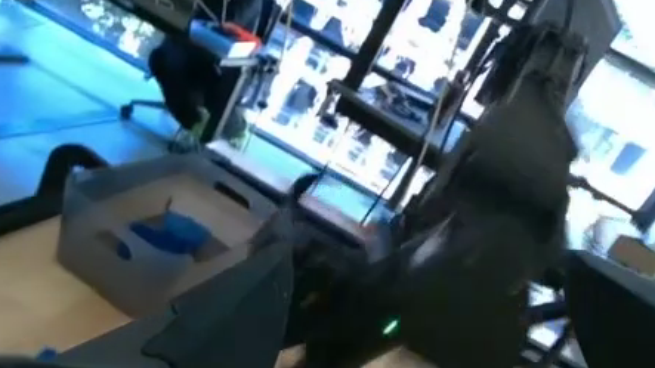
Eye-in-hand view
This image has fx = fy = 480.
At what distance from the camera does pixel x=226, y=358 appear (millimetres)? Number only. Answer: 73
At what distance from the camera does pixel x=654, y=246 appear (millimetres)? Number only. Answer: 3004
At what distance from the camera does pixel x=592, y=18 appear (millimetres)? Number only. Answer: 1075
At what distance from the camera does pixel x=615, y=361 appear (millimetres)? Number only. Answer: 80
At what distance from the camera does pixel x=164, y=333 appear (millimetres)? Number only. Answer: 67
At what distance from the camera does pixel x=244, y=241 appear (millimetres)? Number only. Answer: 579
